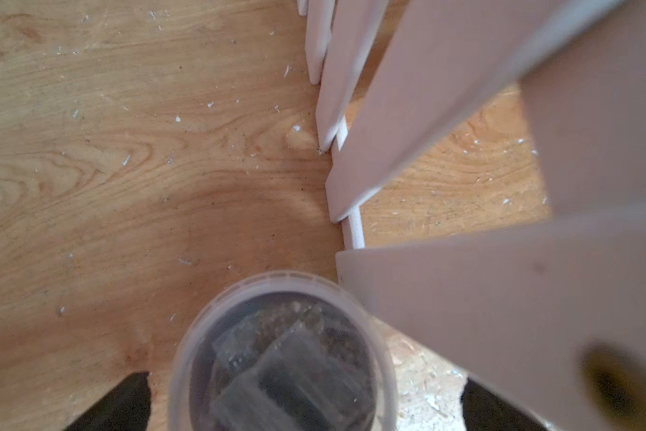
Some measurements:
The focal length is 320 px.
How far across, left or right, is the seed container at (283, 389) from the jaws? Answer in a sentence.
Lining my fingers up with the seed container at (283, 389) takes a sideways move of 0.006m to the left.

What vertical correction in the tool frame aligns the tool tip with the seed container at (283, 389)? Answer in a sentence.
Seen from the wrist camera, the seed container at (283, 389) sits off the gripper axis vertically, at 0.002m down.

